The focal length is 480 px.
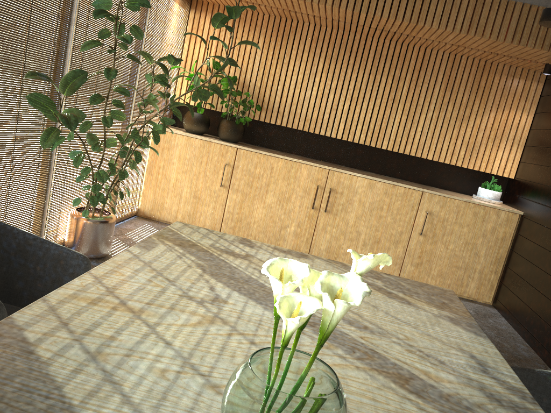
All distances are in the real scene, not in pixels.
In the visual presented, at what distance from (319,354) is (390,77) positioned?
5460 mm

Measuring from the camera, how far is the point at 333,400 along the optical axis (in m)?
1.03

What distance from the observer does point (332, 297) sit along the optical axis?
106 cm

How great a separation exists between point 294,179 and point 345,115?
1.22 meters

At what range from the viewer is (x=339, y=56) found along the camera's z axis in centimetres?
652

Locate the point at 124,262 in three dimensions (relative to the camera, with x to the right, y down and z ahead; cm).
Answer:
(-70, 26, 220)

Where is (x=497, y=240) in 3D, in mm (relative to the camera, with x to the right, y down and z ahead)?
(2816, 433, 6054)

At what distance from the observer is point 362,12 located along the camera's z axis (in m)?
5.33

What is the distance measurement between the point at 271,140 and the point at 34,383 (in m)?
5.99

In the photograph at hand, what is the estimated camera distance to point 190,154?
6361 millimetres

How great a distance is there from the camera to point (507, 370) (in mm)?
1968

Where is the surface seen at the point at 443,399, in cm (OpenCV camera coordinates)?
(57, 65, 161)

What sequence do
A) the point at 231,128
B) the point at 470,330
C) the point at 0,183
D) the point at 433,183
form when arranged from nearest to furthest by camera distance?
the point at 470,330 → the point at 0,183 → the point at 231,128 → the point at 433,183

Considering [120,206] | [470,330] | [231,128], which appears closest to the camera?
[470,330]

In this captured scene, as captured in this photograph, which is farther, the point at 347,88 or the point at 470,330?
the point at 347,88

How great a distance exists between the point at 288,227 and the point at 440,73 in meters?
2.90

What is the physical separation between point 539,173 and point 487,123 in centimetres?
104

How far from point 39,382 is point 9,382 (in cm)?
7

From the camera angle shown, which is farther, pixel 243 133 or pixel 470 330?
pixel 243 133

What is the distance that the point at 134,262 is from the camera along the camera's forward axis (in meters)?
2.23

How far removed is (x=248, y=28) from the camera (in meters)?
6.61

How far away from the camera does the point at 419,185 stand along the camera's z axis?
6546 mm
